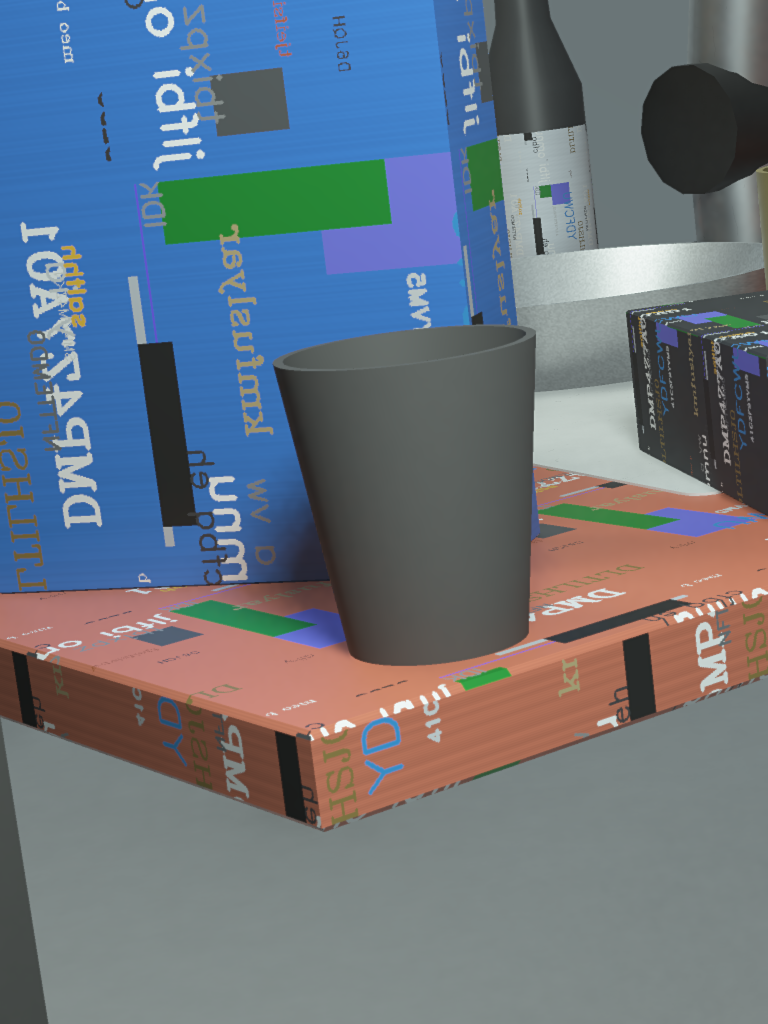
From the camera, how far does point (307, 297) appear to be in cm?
80.2

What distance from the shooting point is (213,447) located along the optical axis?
0.825 metres

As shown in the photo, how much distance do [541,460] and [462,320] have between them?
0.212 m

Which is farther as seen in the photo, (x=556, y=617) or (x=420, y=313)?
(x=420, y=313)

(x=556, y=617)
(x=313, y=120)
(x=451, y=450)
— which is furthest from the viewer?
(x=313, y=120)

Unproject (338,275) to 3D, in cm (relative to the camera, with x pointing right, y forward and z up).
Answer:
(-1.5, 79.6, 7.9)

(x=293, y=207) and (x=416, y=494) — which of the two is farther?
(x=293, y=207)

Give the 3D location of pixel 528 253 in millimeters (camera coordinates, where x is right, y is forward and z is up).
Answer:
(83, 1380, 149)

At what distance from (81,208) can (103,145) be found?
2.3cm

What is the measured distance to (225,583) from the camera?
0.835 metres

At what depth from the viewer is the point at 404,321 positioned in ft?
2.601

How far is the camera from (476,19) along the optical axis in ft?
2.659

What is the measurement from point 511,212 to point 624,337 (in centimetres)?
25.0

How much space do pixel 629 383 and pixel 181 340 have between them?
0.390 meters

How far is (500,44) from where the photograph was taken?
1.371 meters

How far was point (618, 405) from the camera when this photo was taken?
110.2cm

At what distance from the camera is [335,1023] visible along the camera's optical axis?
2603 millimetres

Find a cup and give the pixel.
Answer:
[420, 485]
